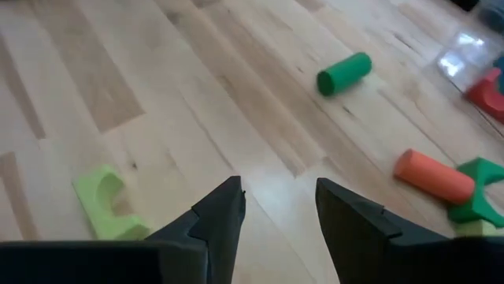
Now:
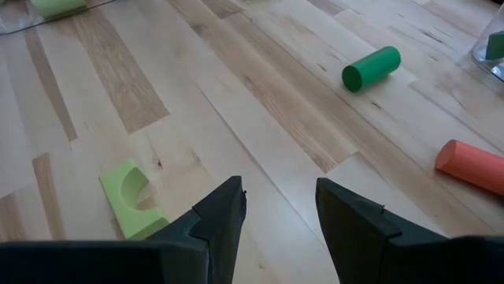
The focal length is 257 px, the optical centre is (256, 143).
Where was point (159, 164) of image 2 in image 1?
[134, 166]
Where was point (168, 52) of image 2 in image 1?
[141, 43]
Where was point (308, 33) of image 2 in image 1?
[286, 30]
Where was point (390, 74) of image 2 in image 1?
[361, 78]
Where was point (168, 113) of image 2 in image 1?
[143, 112]
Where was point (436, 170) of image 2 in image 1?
[394, 176]
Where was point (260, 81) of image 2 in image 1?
[236, 80]
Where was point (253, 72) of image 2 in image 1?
[230, 70]
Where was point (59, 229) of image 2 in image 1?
[32, 235]
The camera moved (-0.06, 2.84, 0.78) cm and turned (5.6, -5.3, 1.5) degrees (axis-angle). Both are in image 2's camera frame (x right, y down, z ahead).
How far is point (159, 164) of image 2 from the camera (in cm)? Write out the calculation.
Same point in image 1: (134, 166)
Lens distortion: small
Without the rotation = (134, 166) rotated by (-5.6, 5.3, -1.5) degrees = (161, 193)
Disparity in y = 193 - 164 = 29 px
Pixels from centre = 193 - 143 = 50 px
Depth = (focal length * move down - pixels from centre * move ahead) / disparity = (257 * 2.84 - 50 * 0.78) / 29 = (729.88 - 39) / 29 = 690.88 / 29 = 23.8 cm
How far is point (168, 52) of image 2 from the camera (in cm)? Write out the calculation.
Same point in image 1: (141, 43)
Lens distortion: small
Without the rotation = (141, 43) rotated by (-5.6, 5.3, -1.5) degrees = (169, 76)
Disparity in y = 76 - 52 = 24 px
Pixels from centre = 76 - 143 = -67 px
Depth = (focal length * move down - pixels from centre * move ahead) / disparity = (257 * 2.84 - (-67) * 0.78) / 24 = (729.88 - (-52.26)) / 24 = 782.14 / 24 = 32.6 cm
